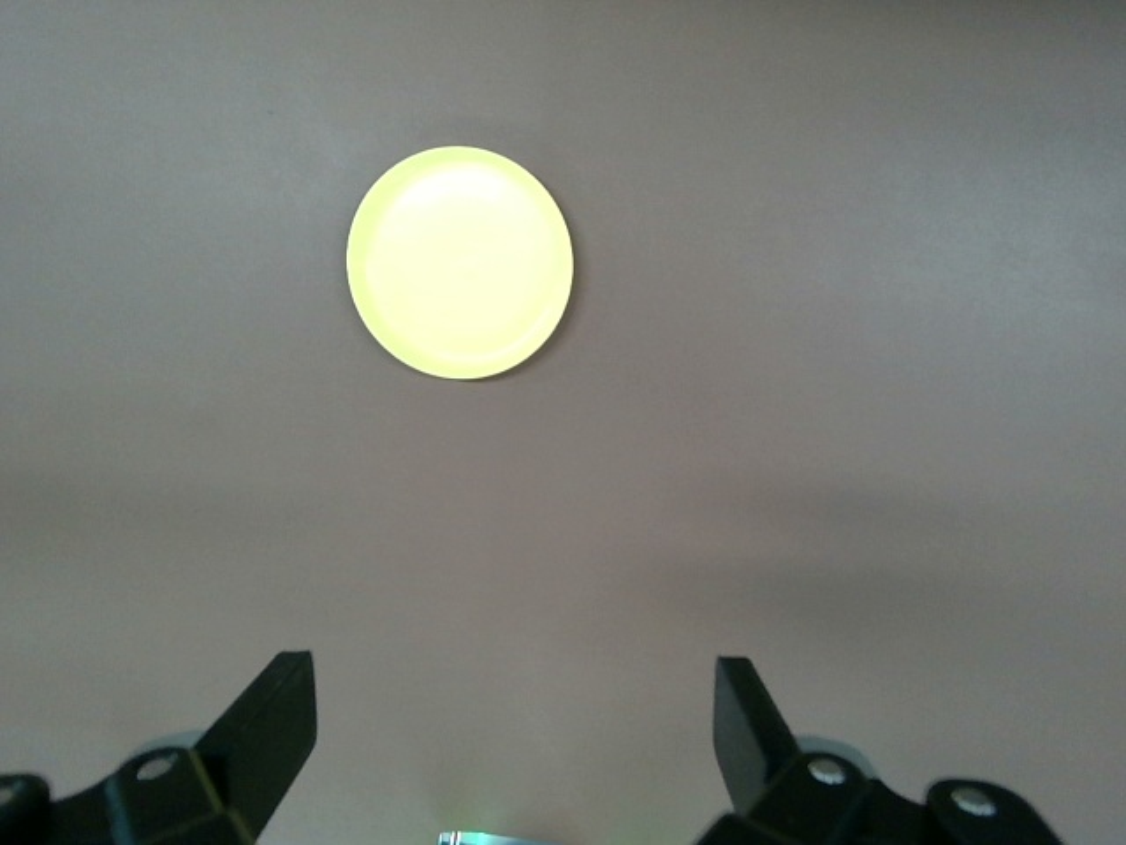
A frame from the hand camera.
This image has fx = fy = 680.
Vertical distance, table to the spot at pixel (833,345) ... 0 mm.
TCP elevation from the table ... 433 mm.
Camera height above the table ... 584 mm.
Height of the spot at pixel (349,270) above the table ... 15 mm.
